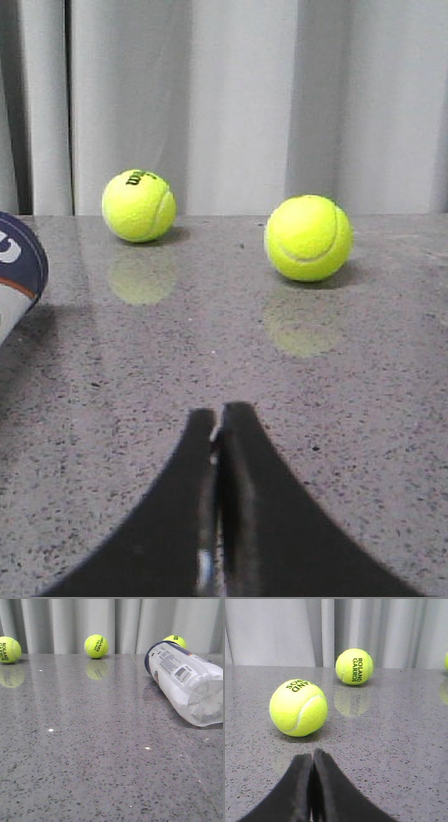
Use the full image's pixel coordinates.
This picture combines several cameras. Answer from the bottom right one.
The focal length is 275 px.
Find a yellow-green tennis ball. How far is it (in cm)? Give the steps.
Pixel: (298, 707)
Edges: (285, 681), (311, 733)
Span in the image = √((311 − 285)² + (733 − 681)²) = 58 px
True span ≈ 6.7 cm
Depth = focal length × true span / span in the image = 275 × 6.7 / 58 = 31.8 cm
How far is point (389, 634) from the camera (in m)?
0.63
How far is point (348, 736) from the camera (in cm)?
33.7
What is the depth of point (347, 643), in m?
0.65
